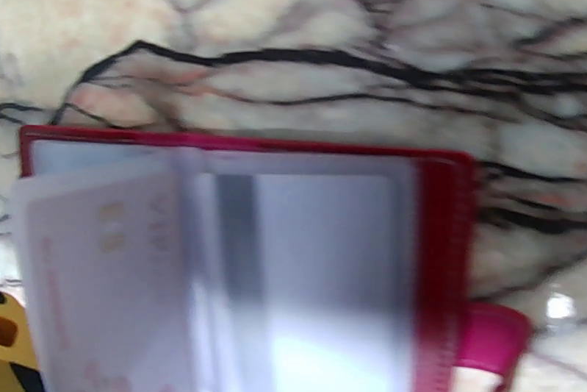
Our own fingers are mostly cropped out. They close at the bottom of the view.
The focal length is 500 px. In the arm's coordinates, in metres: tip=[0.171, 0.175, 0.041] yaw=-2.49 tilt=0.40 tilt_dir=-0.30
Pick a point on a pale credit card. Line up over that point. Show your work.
Pale credit card: pixel (94, 288)
Where the gripper would land: (390, 303)
Error right in the picture ≈ -0.062 m
Error up in the picture ≈ 0.014 m
Picture right, in the arm's axes = (cos(yaw), sin(yaw)) = (cos(-2.49), sin(-2.49)) = (-0.795, -0.606)
Picture up, in the arm's axes = (-sin(yaw), cos(yaw)) = (0.606, -0.795)
Move = error right × picture right + error up × picture up = -0.062 × (-0.795, -0.606) + 0.014 × (0.606, -0.795) = (0.058, 0.026) m
New position = tip + move = (0.171, 0.175) + (0.058, 0.026) = (0.229, 0.201) m
Length of the move = √(0.058² + 0.026²) = 0.064 m
Lined up before the move (within 0.02 m)? 0.064 ≥ 0.02, so no
